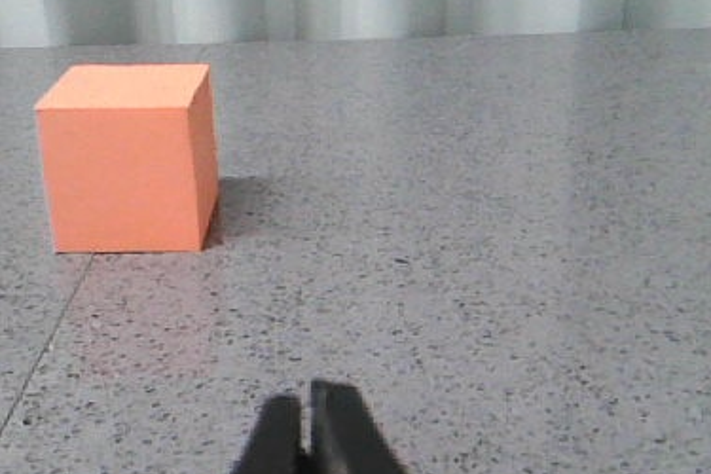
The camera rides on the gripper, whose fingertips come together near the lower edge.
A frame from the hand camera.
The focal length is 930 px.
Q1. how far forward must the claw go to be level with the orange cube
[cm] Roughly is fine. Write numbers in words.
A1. twenty-five centimetres

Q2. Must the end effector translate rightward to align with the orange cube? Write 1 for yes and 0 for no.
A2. 0

